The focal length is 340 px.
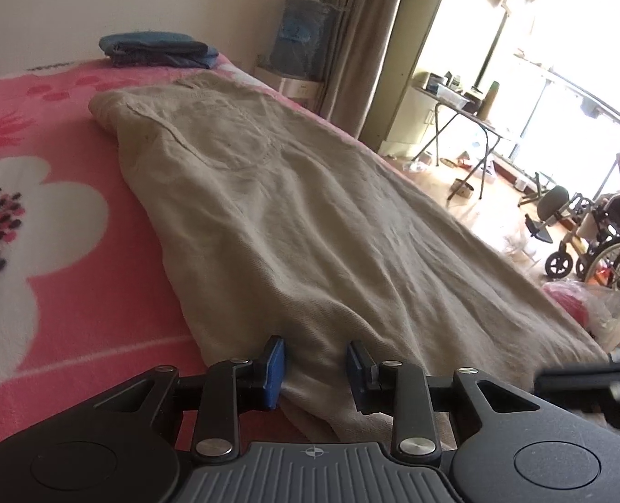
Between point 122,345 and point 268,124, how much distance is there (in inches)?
10.82

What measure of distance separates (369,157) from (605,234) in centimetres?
153.2

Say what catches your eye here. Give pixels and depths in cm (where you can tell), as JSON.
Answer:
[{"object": "pink floral blanket", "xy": [39, 250], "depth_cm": 17.0}, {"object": "tall glazed window", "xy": [558, 48]}, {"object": "beige woven trousers", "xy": [315, 223], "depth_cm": 22.9}, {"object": "folded blue clothes", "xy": [159, 51], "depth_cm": 53.4}]

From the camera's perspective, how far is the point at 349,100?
1.535 m

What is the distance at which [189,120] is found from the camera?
0.302 m

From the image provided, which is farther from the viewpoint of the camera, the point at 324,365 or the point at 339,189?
the point at 339,189

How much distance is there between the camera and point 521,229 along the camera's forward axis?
1.822 meters

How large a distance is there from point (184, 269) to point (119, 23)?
1.458 m

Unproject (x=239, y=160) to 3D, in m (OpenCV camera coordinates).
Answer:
(-0.057, -0.074, 0.268)

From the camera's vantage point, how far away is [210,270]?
16.7cm

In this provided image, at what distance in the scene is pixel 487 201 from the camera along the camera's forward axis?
1.974 meters

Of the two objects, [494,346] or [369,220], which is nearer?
[494,346]

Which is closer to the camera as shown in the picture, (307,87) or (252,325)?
(252,325)

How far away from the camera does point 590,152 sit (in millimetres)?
1930

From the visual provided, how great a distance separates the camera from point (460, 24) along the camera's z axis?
5.016ft

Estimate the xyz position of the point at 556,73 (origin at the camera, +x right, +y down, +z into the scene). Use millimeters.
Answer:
(1969, -1475, 1963)

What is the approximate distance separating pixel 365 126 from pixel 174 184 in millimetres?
1875

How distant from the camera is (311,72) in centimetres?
147.9
